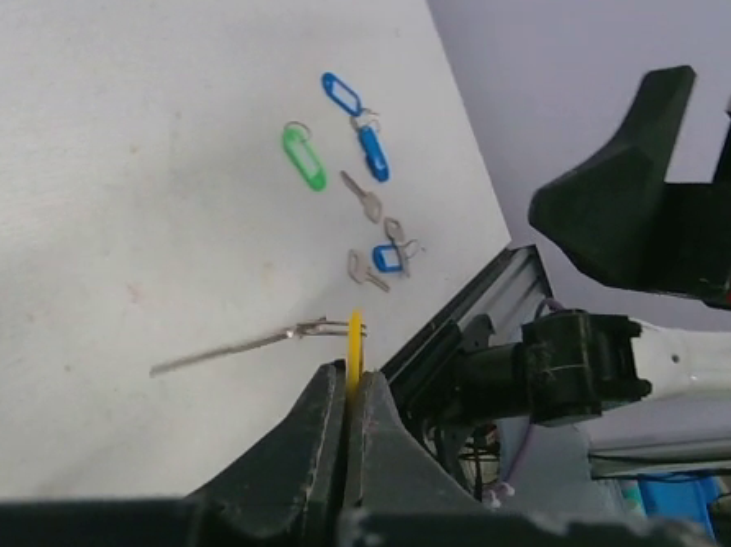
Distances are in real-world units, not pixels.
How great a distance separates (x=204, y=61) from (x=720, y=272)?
0.308 metres

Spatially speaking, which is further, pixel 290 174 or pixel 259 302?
pixel 290 174

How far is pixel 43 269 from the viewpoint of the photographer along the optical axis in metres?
0.281

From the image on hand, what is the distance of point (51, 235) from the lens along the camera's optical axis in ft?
0.947

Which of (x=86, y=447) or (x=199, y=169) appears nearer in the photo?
(x=86, y=447)

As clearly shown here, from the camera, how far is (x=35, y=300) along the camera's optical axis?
275mm

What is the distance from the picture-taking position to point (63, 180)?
0.300 meters

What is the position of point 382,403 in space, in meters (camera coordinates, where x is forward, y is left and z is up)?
(0.116, -0.003, -0.024)

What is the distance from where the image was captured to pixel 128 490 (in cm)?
28.7

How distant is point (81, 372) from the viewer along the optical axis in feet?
0.928

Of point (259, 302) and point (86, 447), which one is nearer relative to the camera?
point (86, 447)

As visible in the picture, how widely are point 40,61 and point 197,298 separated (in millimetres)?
135

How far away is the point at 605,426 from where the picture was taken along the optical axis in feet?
2.686

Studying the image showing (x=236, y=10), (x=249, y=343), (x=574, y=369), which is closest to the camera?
(x=249, y=343)

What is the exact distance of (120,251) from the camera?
31.6 cm

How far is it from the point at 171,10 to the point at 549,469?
1.912ft

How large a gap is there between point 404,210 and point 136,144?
0.271m

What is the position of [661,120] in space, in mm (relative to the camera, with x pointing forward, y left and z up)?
(271, -124, 64)

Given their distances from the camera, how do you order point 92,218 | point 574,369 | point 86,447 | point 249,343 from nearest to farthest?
point 86,447 → point 92,218 → point 249,343 → point 574,369

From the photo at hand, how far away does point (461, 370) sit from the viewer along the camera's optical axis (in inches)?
21.26

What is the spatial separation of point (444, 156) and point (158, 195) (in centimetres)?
37.9

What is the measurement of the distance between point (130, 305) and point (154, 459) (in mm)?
75

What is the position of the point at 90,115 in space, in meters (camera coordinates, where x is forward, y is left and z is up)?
(0.321, 0.135, 0.077)
